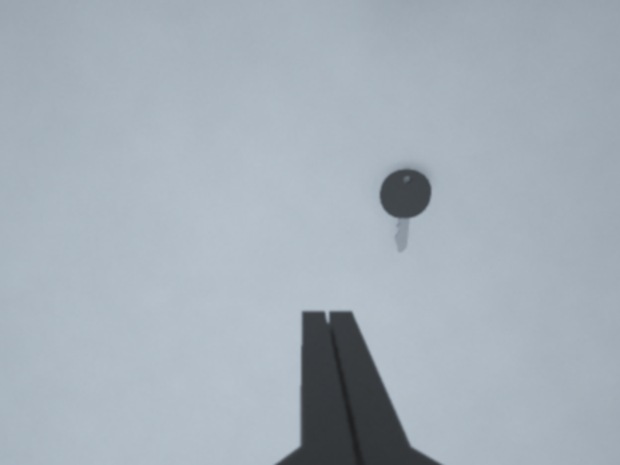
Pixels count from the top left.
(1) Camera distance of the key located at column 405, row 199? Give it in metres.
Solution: 0.220 metres.
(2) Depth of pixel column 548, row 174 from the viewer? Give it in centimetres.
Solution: 22.1 centimetres.
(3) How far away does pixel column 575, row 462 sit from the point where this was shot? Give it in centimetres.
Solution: 27.7 centimetres.
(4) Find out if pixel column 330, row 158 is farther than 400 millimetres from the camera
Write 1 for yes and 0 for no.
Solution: 0
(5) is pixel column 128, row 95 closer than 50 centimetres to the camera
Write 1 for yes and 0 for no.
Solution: 1
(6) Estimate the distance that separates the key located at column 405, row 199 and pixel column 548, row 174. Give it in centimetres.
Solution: 7.2 centimetres.
